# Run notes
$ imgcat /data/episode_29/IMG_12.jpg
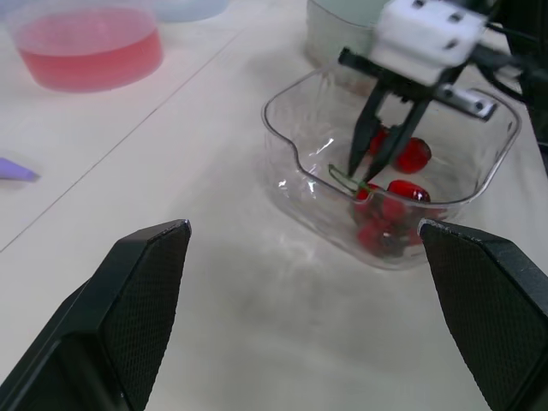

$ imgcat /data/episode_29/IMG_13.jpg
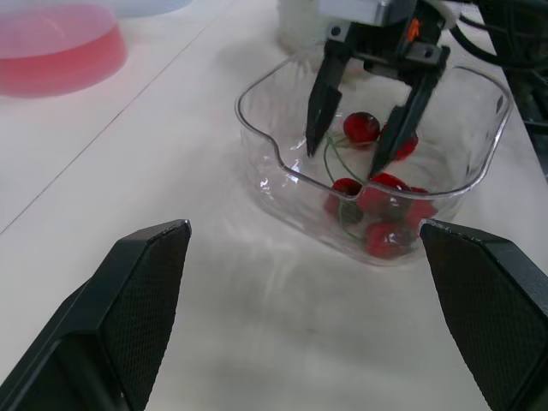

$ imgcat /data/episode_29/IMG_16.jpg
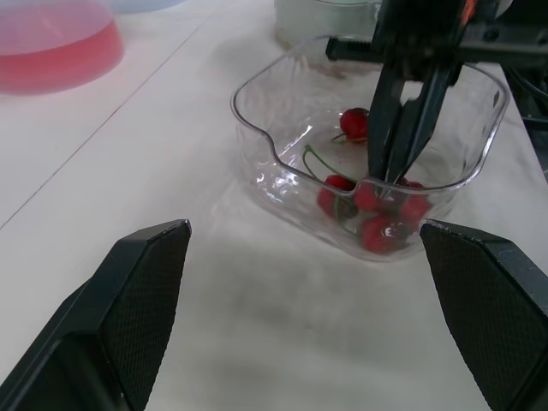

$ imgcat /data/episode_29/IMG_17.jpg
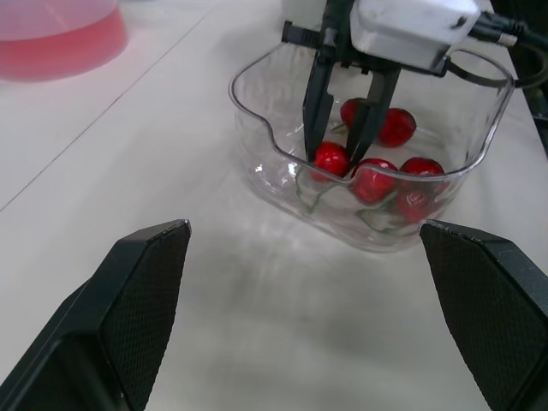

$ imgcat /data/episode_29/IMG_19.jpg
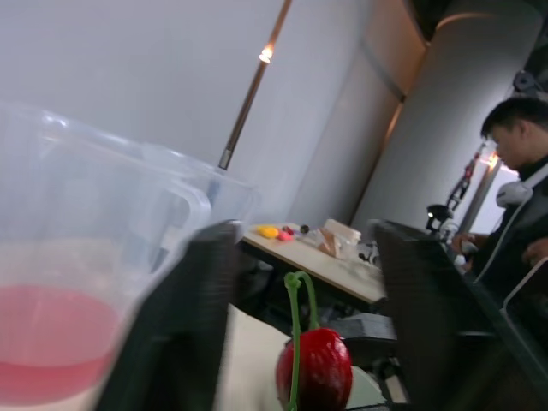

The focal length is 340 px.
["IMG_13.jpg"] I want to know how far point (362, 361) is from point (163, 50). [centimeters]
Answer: about 43.8 cm
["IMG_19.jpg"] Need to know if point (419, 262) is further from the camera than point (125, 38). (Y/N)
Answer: N
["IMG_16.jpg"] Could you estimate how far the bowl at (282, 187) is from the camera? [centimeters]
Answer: about 26.4 cm
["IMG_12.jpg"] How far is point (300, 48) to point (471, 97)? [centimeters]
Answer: about 34.1 cm
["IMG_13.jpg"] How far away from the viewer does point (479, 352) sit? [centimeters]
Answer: about 7.2 cm
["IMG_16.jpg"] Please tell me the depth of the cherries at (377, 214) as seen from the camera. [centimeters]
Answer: about 21.9 cm
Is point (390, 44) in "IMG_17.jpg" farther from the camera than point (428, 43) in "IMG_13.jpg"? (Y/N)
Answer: N
